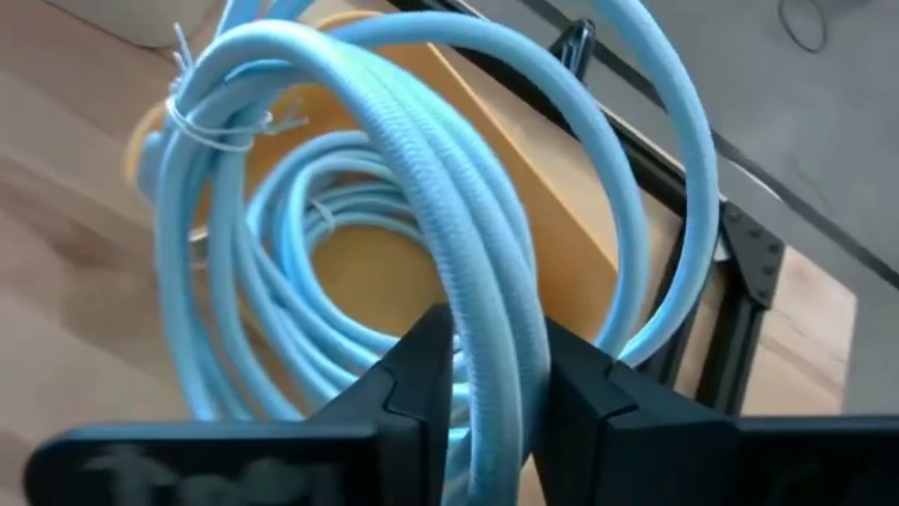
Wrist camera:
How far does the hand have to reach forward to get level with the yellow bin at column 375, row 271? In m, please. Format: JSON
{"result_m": 0.14}

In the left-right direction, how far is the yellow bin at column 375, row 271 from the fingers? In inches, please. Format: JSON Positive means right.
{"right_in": -2}

